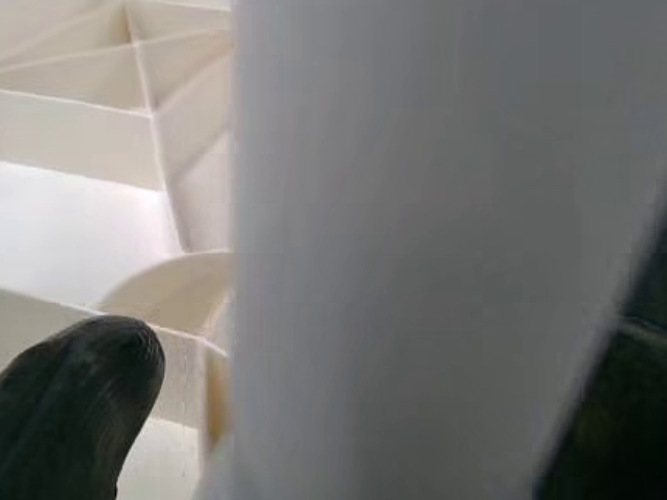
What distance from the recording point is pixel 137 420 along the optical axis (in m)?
0.080

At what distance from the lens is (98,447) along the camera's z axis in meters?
0.069

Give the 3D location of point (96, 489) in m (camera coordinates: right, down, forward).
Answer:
(-0.026, 0.027, 0.067)

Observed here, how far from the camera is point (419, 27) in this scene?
0.132 feet

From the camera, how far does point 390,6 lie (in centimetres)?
4.0

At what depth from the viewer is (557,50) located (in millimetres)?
40

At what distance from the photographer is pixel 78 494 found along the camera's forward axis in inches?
2.50

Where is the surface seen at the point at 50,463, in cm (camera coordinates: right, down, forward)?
(-2.9, 2.2, 6.1)

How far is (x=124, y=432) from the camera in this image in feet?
0.249

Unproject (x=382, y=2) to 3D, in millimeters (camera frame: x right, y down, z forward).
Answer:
(3, -15, 39)

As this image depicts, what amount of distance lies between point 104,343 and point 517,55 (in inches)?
2.38

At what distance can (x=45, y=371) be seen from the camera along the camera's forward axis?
7.0 cm

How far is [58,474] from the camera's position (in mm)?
61
